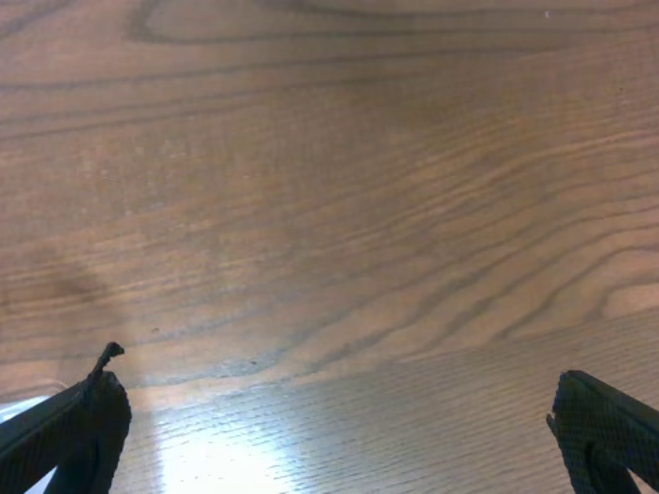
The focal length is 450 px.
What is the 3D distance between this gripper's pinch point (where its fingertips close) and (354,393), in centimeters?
21.5

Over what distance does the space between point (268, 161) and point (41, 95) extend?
161mm

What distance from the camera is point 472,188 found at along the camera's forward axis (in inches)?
12.18

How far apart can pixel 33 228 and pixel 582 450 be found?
332mm

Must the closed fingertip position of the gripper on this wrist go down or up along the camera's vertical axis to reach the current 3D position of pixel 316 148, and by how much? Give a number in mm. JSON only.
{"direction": "up", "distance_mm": 102}

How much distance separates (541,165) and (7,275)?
0.373 meters

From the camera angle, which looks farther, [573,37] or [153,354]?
[573,37]

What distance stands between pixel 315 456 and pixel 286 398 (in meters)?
0.043

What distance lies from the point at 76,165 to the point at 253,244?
132 millimetres

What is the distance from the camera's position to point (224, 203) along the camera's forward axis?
30.4 centimetres

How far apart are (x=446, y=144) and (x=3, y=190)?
303 mm

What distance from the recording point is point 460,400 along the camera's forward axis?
0.989 feet

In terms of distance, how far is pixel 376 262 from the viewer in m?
0.305

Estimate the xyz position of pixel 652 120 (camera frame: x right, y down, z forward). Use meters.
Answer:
(0.236, -0.093, 0.317)

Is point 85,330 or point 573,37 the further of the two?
point 573,37

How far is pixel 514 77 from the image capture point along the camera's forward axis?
1.032ft

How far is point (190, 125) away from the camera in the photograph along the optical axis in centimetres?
30.6

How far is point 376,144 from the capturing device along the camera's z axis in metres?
0.309

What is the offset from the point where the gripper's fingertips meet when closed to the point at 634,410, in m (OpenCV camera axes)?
(0.051, -0.006, -0.020)

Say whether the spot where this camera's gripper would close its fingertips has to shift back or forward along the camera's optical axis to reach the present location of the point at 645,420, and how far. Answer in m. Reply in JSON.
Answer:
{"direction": "back", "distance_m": 0.023}

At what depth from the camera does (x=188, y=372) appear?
0.297 metres

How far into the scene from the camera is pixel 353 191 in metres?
0.307

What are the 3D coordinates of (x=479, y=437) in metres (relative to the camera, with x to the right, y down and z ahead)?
(0.102, 0.129, 0.301)

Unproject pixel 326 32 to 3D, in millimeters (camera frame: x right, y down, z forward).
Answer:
(-2, -151, 312)
